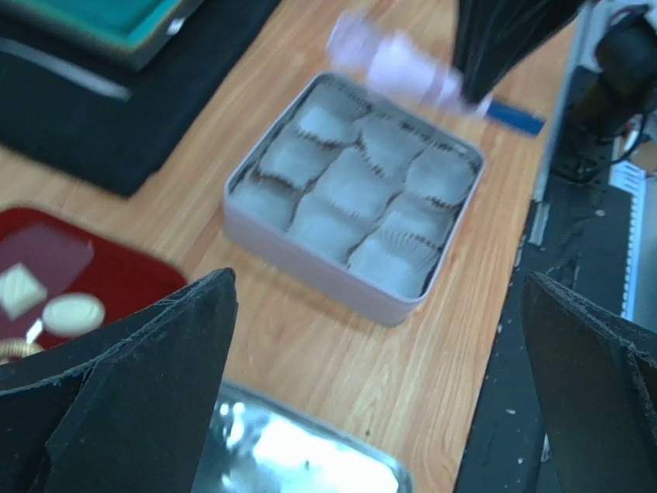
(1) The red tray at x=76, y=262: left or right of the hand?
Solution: left
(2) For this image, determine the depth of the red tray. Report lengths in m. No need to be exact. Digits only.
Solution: 0.39
